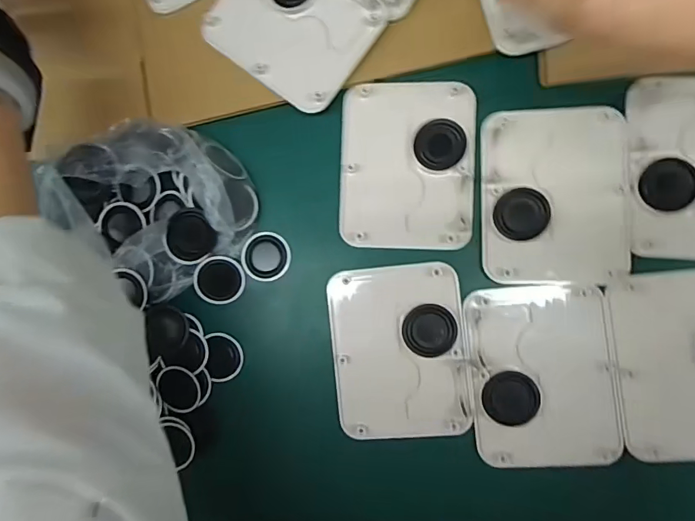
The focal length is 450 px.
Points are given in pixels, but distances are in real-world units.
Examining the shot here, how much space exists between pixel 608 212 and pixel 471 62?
14.8cm

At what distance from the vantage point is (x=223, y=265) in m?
0.351

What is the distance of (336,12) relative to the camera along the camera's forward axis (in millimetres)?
339

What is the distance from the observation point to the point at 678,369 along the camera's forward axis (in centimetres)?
33.2

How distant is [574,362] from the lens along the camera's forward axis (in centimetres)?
33.6

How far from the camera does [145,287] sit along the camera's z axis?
0.337 metres

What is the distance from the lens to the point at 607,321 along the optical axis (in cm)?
33.5

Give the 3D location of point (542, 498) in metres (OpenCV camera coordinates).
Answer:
(0.144, 0.178, 0.350)

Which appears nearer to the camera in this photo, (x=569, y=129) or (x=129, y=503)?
(x=129, y=503)

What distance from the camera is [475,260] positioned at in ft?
1.131

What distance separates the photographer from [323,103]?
0.343 m

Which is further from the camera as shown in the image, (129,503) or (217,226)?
(217,226)

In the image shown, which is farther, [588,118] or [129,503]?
[588,118]

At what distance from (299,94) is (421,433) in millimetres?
270

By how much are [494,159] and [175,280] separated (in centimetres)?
26.2

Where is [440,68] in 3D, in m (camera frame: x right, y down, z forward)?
(0.070, -0.148, 0.354)

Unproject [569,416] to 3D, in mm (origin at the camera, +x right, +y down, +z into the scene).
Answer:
(155, 110, 332)

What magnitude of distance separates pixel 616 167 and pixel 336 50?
0.218 metres

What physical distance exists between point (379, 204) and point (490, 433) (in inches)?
7.30

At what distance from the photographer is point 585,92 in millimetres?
347

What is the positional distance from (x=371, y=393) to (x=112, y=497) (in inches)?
7.77
